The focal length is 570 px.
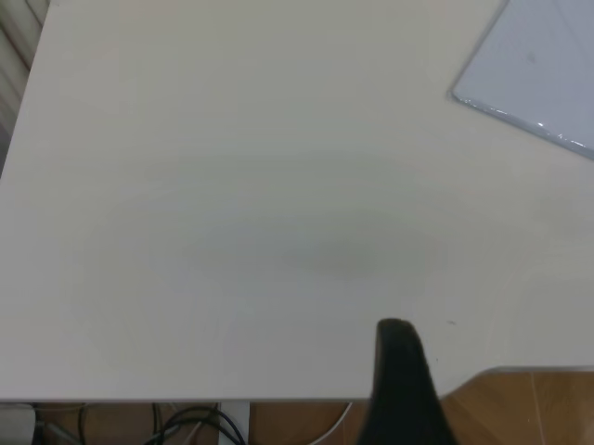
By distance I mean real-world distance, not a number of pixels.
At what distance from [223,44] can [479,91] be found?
26.9 cm

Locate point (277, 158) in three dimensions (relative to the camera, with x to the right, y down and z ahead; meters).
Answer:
(-0.024, -0.067, 0.538)

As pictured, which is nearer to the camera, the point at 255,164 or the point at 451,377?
the point at 451,377

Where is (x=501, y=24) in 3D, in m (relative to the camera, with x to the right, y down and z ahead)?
(0.208, -0.215, 0.601)

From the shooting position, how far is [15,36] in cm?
63.5

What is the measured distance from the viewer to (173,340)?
0.459 m

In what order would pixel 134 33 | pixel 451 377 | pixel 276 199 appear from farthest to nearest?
1. pixel 134 33
2. pixel 276 199
3. pixel 451 377

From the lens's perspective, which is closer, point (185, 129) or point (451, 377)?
point (451, 377)

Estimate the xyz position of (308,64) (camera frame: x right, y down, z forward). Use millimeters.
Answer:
(5, -171, 591)

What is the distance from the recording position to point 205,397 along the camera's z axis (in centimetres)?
43.6

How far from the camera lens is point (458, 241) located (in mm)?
489

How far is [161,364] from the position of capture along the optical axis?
45.0 centimetres

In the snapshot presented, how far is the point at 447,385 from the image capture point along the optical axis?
0.429m

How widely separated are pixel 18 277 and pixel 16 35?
30.3 cm

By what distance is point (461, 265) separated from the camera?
478 mm

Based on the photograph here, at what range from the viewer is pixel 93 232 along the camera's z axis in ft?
1.673

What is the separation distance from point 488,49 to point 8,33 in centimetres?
51.5

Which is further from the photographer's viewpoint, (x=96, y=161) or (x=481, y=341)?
(x=96, y=161)

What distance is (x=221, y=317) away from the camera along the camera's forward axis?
0.466 m

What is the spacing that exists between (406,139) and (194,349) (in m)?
0.274

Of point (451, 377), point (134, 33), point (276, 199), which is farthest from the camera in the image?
point (134, 33)

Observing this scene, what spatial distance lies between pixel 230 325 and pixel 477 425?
3.301ft

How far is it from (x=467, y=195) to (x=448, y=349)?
144mm
